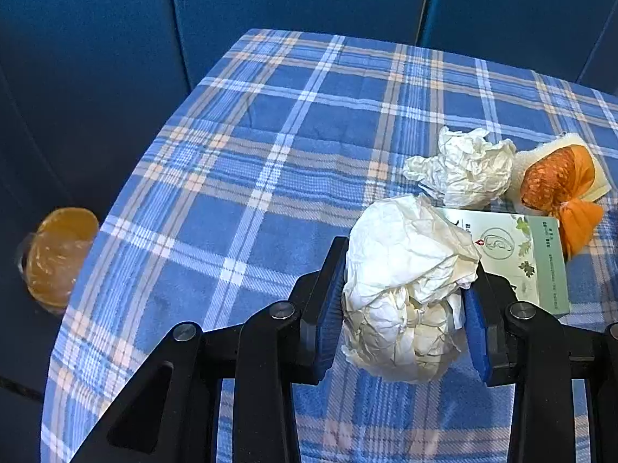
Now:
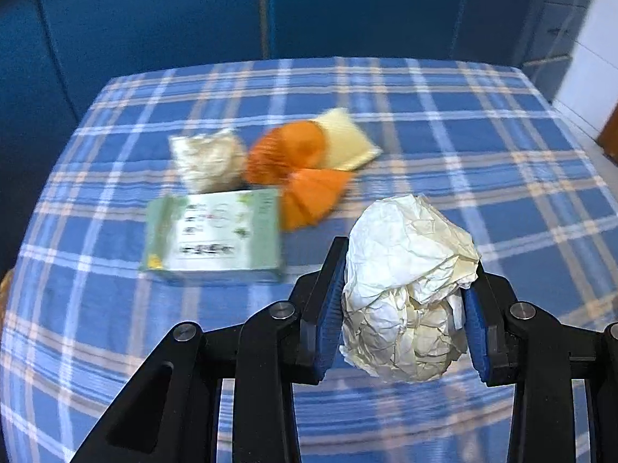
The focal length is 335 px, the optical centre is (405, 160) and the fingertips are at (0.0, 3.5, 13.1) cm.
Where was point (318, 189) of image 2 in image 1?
[584, 222]
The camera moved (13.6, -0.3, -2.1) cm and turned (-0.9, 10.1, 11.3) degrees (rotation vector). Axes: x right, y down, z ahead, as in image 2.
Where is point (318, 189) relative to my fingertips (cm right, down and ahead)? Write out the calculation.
Same point in image 1: (584, 222)
Lens distortion: too large to triangulate
Depth: about 21.6 cm
Right of the camera: about -5.8 cm
Down from the camera: about 1.9 cm
Offset = (right, down, depth) - fingertips = (-5.8, 1.9, 21.6) - (0.0, 3.5, 13.1) = (-5.8, -1.6, 8.5) cm
Between the fingers? no
